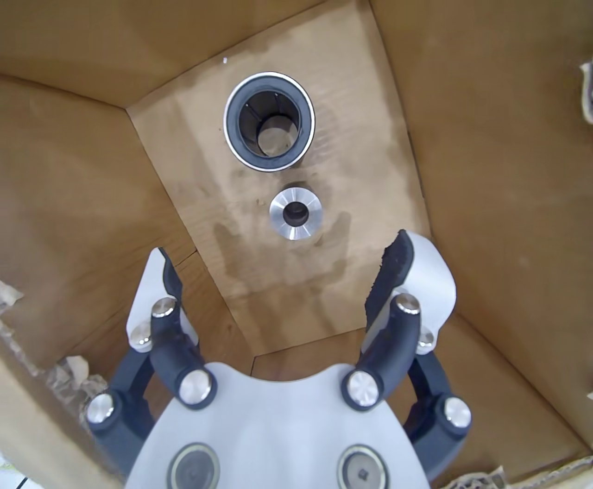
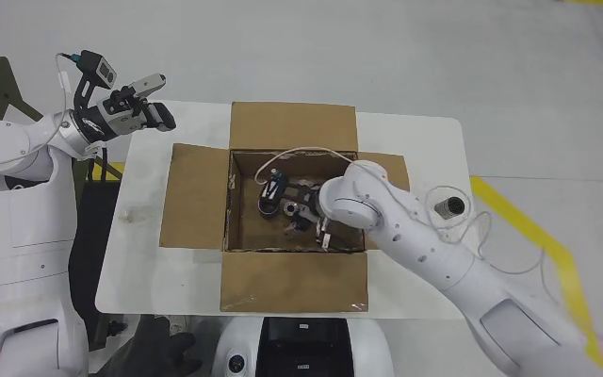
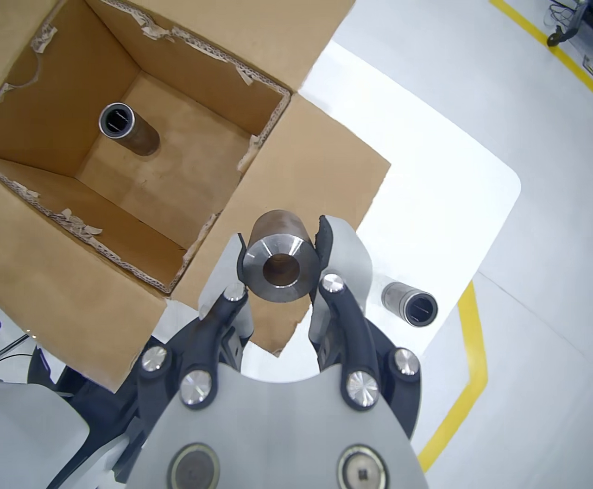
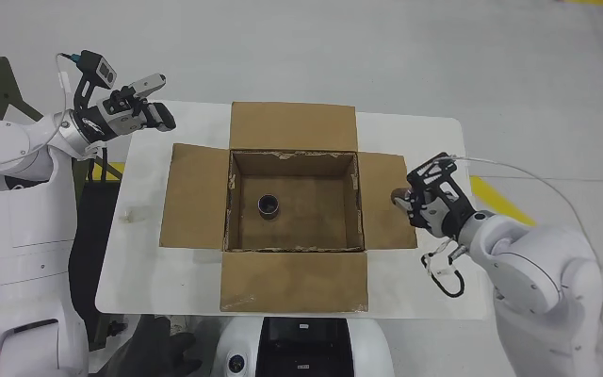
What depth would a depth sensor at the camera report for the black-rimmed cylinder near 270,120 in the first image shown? 17.9 centimeters
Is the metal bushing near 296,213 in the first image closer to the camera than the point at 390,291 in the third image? yes
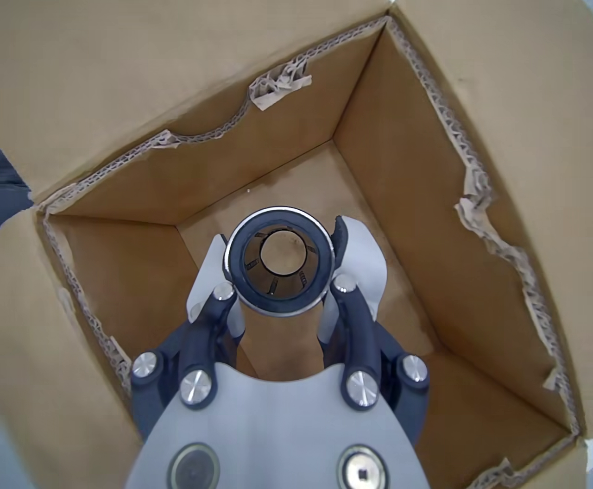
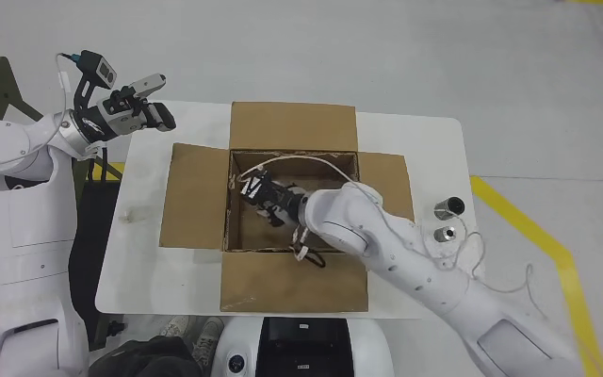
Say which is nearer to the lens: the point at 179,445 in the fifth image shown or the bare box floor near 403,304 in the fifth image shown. the point at 179,445 in the fifth image shown
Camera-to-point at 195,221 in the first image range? 21.0 centimeters
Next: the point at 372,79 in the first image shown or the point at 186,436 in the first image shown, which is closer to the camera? the point at 186,436 in the first image shown
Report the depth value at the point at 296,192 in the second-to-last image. 26.2 centimeters
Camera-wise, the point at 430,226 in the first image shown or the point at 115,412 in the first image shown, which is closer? the point at 115,412 in the first image shown
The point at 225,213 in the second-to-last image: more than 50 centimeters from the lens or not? no
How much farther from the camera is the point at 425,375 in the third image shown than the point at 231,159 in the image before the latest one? 78.5 centimeters
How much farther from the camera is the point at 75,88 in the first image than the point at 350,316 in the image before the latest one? 6.1 centimeters
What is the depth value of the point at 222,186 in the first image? 19.9 centimeters
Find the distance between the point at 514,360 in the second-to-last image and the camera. 14.6 centimeters
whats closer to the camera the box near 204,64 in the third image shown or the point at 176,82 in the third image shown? the box near 204,64 in the third image shown
